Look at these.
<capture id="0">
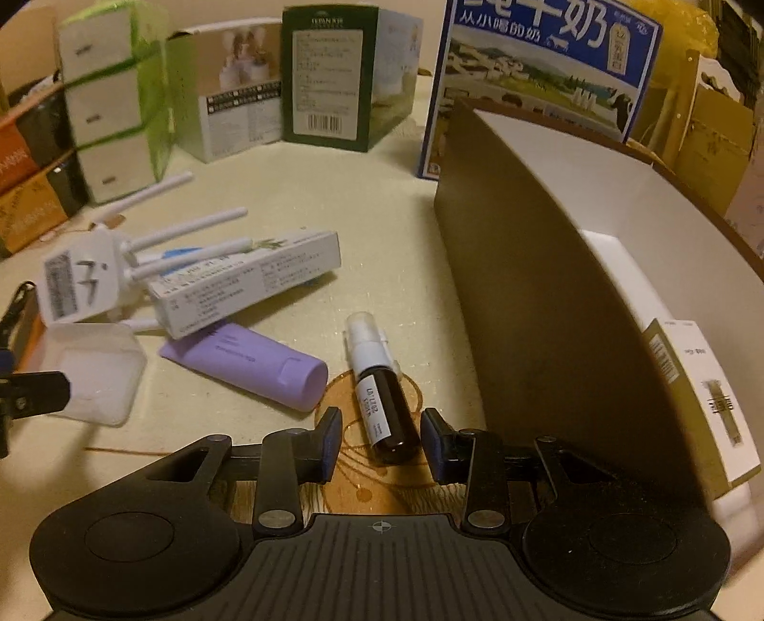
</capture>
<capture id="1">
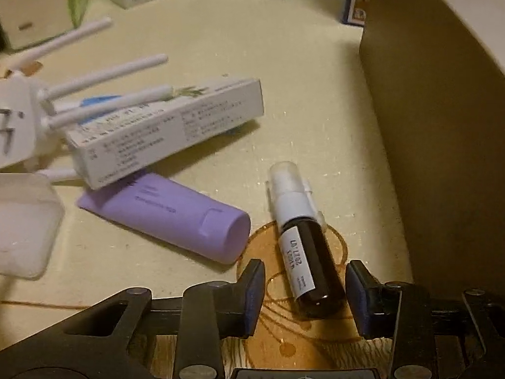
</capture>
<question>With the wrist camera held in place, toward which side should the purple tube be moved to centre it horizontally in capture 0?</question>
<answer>right</answer>
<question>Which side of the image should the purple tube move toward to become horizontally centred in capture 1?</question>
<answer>right</answer>
